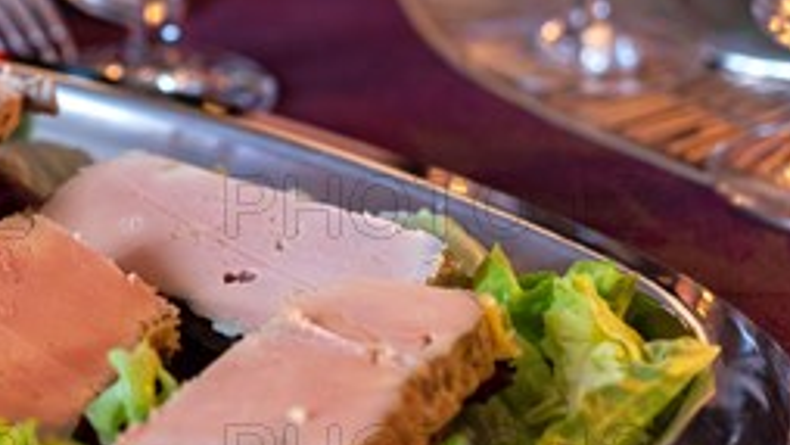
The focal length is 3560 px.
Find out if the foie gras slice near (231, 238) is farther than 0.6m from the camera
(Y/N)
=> Y.
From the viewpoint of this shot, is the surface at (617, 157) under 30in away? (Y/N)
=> N.
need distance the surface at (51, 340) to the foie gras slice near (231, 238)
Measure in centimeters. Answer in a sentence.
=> Between the surface at (51, 340) and the foie gras slice near (231, 238), the distance is 6.7cm.
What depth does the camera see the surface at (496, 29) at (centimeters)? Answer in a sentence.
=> The surface at (496, 29) sits 108.1cm from the camera.
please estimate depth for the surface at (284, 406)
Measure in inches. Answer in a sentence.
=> Looking through the camera, the surface at (284, 406) is about 28.8in away.
